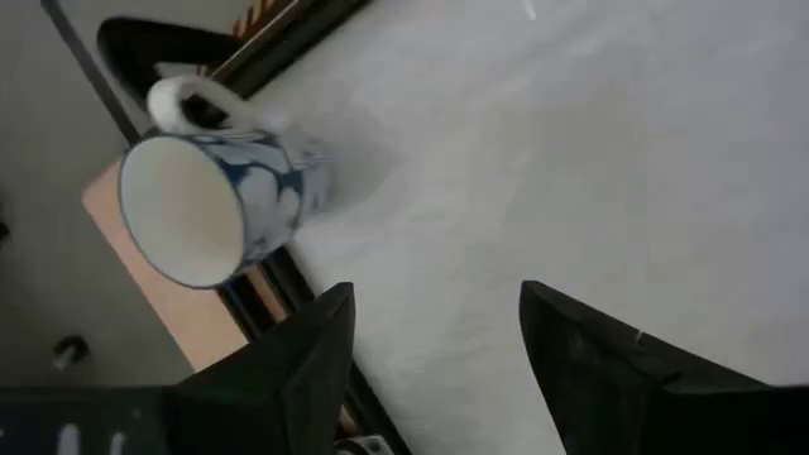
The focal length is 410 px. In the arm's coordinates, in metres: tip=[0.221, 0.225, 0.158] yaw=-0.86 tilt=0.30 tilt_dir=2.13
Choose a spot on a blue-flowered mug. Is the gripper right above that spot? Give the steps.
Blue-flowered mug: at (223, 188)
Going straight down, the gripper lands at: (501, 187)
Error right in the picture: about -0.119 m
Error up in the picture: about 0.014 m
Picture right, in the arm's axes = (cos(yaw), sin(yaw)) = (cos(-0.86), sin(-0.86)) = (0.652, -0.758)
Picture up, in the arm's axes = (-sin(yaw), cos(yaw)) = (0.758, 0.652)
Move = error right * picture right + error up * picture up = -0.119 * (0.652, -0.758) + 0.014 * (0.758, 0.652) = (-0.067, 0.099) m
Target = tip + move = (0.221, 0.225) + (-0.067, 0.099) = (0.154, 0.324) m
Distance to move = sqrt((-0.067)^2 + 0.099^2) = 0.120 m
Lined up (within 0.02 m)? 0.120 >= 0.02, so no
